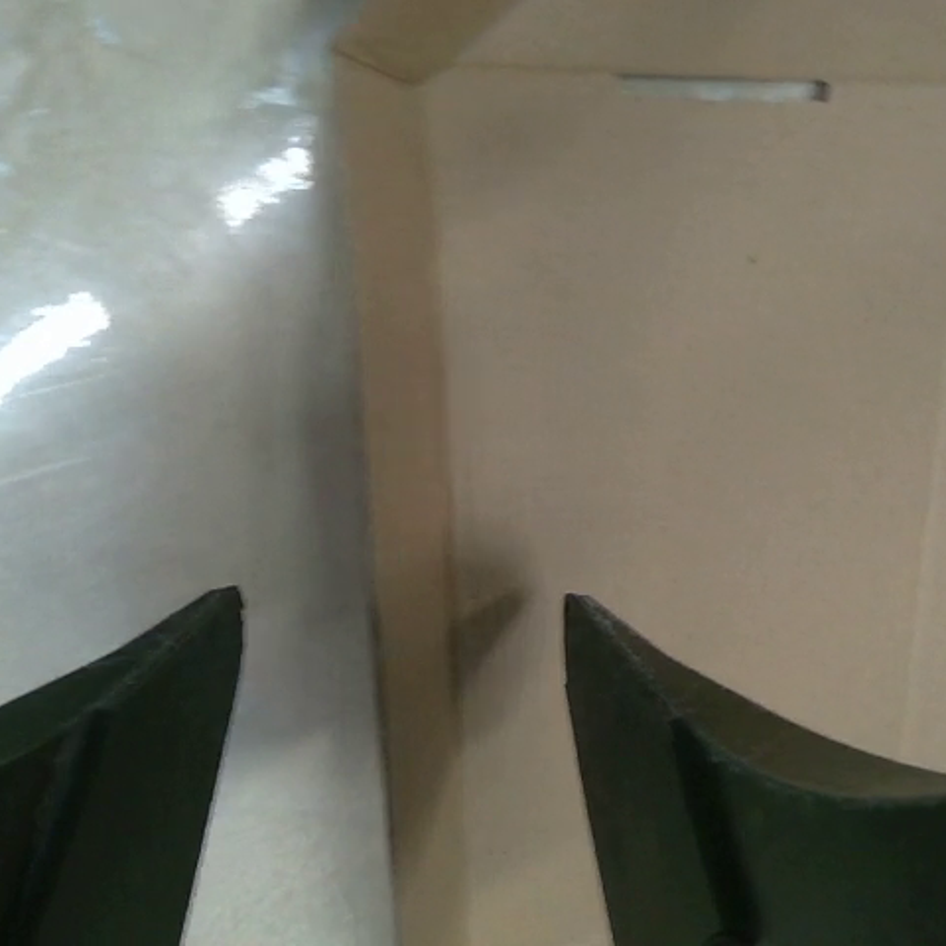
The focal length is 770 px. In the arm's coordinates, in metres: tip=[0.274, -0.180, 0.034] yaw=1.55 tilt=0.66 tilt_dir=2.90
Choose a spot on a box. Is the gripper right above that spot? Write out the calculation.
Box: at (708, 261)
Spot straight below the gripper: (390, 578)
Gap right in the picture: about 0.072 m
Gap up in the picture: about 0.068 m
Picture right, in the arm's axes = (cos(yaw), sin(yaw)) = (cos(1.55), sin(1.55)) = (0.021, 1.000)
Picture up, in the arm's axes = (-sin(yaw), cos(yaw)) = (-1.000, 0.021)
Move = gap right * picture right + gap up * picture up = 0.072 * (0.021, 1.000) + 0.068 * (-1.000, 0.021) = (-0.066, 0.073) m
Goal = tip + move = (0.274, -0.180) + (-0.066, 0.073) = (0.208, -0.107) m
Length of the move = sqrt((-0.066)^2 + 0.073^2) = 0.098 m
Lined up (within 0.02 m)? 0.098 >= 0.02, so no
